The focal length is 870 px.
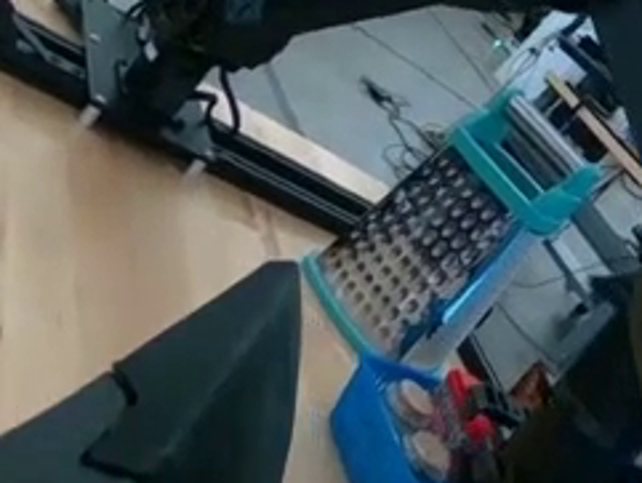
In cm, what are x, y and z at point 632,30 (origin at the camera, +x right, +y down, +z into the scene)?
(17.9, -12.0, 47.5)

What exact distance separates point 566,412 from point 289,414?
386mm

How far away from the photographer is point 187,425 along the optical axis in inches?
2.66

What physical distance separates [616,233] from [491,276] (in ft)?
10.66

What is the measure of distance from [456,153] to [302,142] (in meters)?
0.33

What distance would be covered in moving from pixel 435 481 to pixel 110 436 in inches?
20.93

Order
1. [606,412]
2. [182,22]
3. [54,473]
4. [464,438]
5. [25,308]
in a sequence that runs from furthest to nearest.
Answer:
[182,22] > [464,438] > [25,308] > [606,412] > [54,473]

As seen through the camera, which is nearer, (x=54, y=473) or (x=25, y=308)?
(x=54, y=473)

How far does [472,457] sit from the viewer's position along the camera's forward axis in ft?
1.70

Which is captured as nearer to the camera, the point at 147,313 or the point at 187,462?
the point at 187,462

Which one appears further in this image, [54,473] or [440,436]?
[440,436]

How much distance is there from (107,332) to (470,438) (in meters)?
0.24

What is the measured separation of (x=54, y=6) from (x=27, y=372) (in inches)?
17.95

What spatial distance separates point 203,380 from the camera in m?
0.07

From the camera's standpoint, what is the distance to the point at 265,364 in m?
0.09

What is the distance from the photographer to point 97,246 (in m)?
0.61

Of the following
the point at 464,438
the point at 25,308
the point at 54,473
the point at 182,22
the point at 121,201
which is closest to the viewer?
the point at 54,473

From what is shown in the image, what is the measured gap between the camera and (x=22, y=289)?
20.88 inches

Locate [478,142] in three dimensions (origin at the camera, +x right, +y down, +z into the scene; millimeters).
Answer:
(135, -84, 727)

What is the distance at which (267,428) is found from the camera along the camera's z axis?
0.09 meters

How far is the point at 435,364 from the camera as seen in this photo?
30.66 inches

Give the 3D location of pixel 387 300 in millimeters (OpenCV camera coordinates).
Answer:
(58, 49, 744)

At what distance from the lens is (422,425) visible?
0.61 meters
